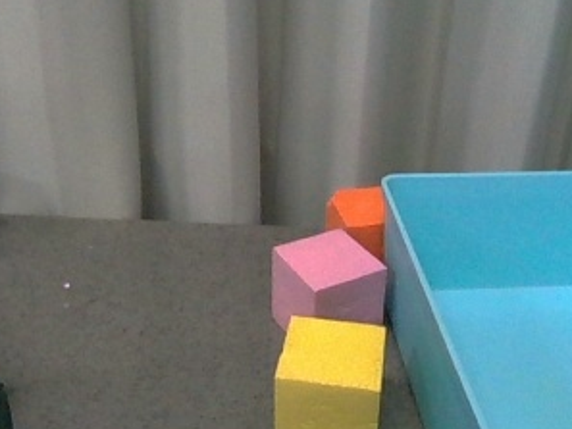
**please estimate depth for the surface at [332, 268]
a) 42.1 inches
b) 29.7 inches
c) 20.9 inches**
c) 20.9 inches

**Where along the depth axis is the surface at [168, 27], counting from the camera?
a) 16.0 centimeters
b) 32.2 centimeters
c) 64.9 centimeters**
c) 64.9 centimeters

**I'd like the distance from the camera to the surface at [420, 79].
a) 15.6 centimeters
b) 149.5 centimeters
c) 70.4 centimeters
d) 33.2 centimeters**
c) 70.4 centimeters

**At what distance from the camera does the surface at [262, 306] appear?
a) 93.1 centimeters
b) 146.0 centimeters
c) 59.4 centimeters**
c) 59.4 centimeters

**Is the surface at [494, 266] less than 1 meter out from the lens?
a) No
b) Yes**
b) Yes

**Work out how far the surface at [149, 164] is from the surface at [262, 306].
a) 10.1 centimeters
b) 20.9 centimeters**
b) 20.9 centimeters

